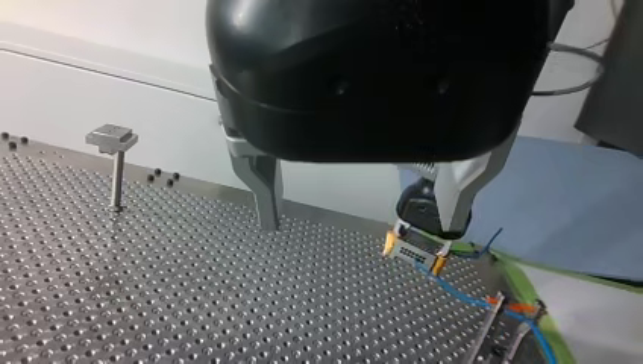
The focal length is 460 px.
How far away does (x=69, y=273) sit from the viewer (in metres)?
0.466

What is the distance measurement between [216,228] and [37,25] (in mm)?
1106

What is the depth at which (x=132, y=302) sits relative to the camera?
0.451 m

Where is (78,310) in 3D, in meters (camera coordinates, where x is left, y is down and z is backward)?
(0.228, 0.104, -0.424)

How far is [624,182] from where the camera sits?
1044mm

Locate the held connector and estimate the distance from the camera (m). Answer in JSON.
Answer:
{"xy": [413, 251], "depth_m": 0.476}

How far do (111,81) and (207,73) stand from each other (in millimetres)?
273

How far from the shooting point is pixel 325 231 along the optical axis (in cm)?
69.5

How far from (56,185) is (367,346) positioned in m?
0.464

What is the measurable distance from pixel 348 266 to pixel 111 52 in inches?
40.79

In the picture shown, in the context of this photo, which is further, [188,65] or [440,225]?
[188,65]

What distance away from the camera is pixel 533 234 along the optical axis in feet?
2.860

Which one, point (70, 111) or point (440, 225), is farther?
point (70, 111)

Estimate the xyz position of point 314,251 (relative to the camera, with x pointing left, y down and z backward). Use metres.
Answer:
(0.017, 0.075, -0.632)

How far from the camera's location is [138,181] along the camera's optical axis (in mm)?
696

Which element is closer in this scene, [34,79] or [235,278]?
[235,278]

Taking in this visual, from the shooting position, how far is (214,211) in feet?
2.187

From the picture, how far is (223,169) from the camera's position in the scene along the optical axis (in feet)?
4.058

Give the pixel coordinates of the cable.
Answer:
[463,296]
